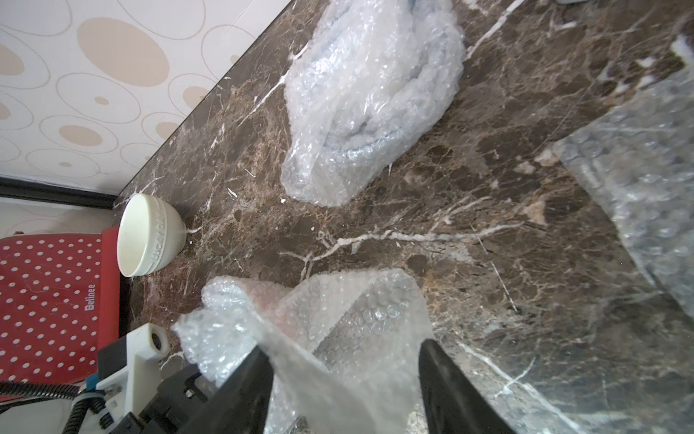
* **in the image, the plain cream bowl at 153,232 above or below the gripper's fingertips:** above
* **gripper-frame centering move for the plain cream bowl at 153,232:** left 266 mm, down 79 mm
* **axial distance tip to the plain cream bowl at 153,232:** 222 mm
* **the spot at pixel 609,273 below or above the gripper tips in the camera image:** above
